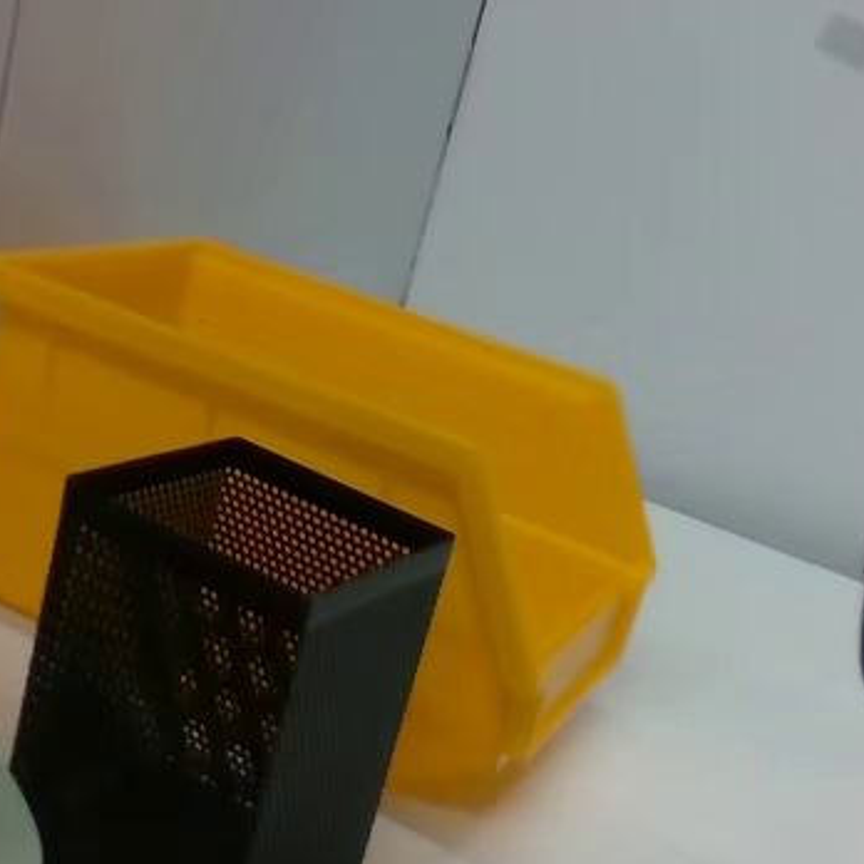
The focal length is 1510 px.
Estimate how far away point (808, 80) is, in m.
0.805
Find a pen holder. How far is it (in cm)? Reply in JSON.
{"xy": [227, 748], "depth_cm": 34.3}
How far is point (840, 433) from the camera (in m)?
0.834
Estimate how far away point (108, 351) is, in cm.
47.7
